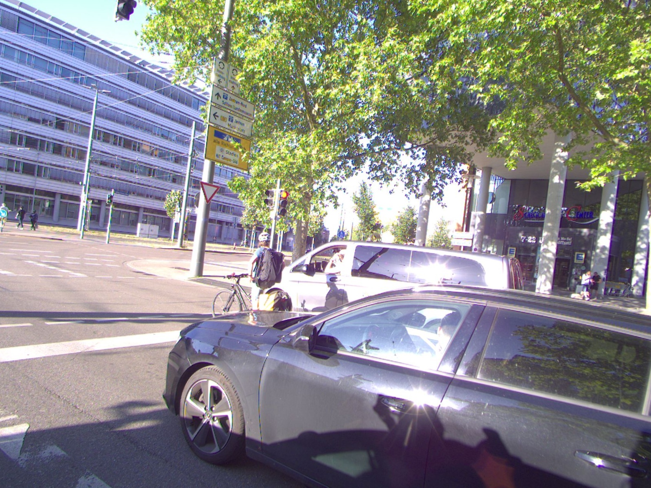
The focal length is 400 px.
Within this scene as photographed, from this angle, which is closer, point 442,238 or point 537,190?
point 537,190

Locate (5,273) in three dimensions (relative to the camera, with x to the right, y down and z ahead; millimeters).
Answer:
(-8123, 714, 10226)

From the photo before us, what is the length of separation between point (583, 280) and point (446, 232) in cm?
2868

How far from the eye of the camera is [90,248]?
72.6ft

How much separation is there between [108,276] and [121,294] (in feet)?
10.8

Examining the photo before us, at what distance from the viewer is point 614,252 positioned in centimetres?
3233

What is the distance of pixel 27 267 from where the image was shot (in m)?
11.7

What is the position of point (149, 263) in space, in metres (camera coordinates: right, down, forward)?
(-8.08, 0.87, 18.49)

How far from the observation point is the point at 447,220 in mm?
53382

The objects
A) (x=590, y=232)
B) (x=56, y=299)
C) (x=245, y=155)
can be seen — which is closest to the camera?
(x=56, y=299)

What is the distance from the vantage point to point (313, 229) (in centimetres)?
4996

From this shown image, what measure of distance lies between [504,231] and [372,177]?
69.6 feet

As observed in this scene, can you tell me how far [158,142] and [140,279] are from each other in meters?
59.4

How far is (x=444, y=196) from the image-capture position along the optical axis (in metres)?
21.6

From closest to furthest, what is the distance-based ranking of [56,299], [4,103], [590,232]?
[56,299]
[590,232]
[4,103]

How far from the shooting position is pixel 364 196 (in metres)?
38.5

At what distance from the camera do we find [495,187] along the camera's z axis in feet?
132

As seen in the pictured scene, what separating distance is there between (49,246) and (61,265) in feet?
27.7

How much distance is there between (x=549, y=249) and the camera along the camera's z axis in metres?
22.7

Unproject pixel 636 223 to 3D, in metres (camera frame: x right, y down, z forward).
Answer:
(25.43, -1.56, 32.73)

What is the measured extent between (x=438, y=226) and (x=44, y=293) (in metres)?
50.3

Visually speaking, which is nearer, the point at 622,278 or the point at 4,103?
the point at 622,278

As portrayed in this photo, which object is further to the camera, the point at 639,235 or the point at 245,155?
the point at 639,235
